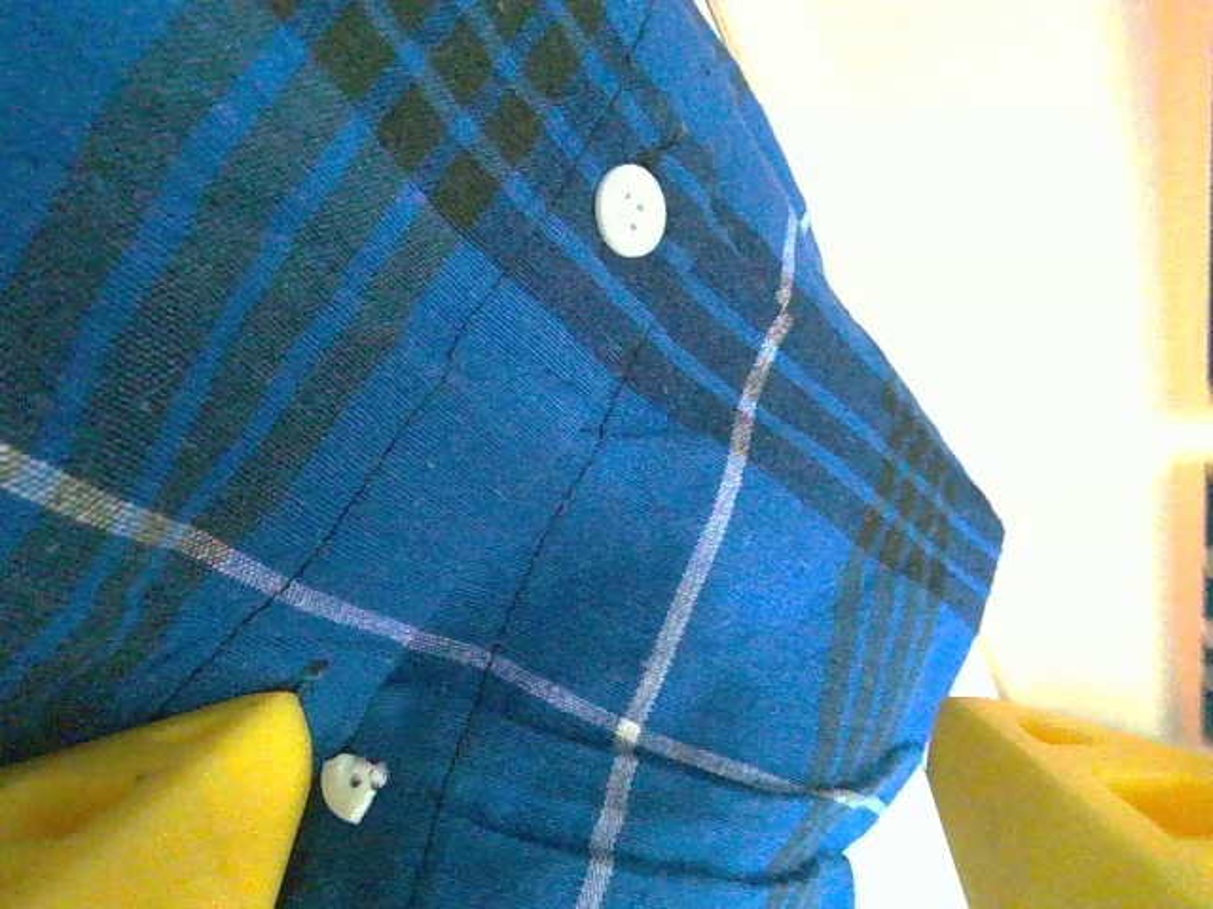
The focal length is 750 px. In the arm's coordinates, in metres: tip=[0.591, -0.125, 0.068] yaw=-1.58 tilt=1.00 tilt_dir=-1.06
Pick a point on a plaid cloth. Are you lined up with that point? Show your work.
Plaid cloth: pixel (599, 540)
Spot straight below the gripper: (497, 697)
Error right in the picture ≈ 0.014 m
Error up in the picture ≈ 0.022 m
Picture right, in the arm's axes = (cos(yaw), sin(yaw)) = (cos(-1.58), sin(-1.58)) = (-0.009, -1.000)
Picture up, in the arm's axes = (-sin(yaw), cos(yaw)) = (1.000, -0.009)
Move = error right × picture right + error up × picture up = 0.014 × (-0.009, -1.000) + 0.022 × (1.000, -0.009) = (0.022, -0.014) m
Target = tip + move = (0.591, -0.125) + (0.022, -0.014) = (0.613, -0.139) m
Distance to move = √(0.022² + (-0.014)²) = 0.026 m
Lined up (within 0.02 m)? 0.026 ≥ 0.02, so no
